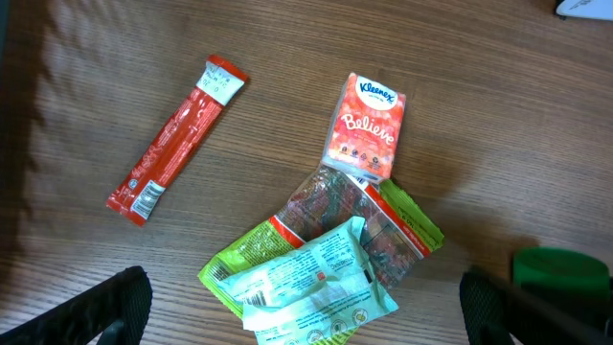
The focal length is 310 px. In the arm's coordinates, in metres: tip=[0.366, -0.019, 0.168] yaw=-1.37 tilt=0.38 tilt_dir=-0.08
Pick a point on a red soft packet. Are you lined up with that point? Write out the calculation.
Red soft packet: pixel (132, 199)
Where the gripper would land: (283, 193)
Offset right in the image ≈ -0.124 m
Offset up in the image ≈ -0.002 m
Image right, in the arm's axes = (cos(yaw), sin(yaw)) = (cos(-1.37), sin(-1.37)) = (0.199, -0.980)
Image up, in the arm's axes = (-sin(yaw), cos(yaw)) = (0.980, 0.199)
Move = offset right · image right + offset up · image up = -0.124 · (0.199, -0.980) + (-0.002) · (0.980, 0.199) = (-0.027, 0.121) m
Target = tip + move = (0.366, -0.019) + (-0.027, 0.121) = (0.339, 0.102) m
Distance to move = √((-0.027)² + 0.121²) = 0.124 m
Lined up (within 0.02 m)? 0.124 ≥ 0.02, so no
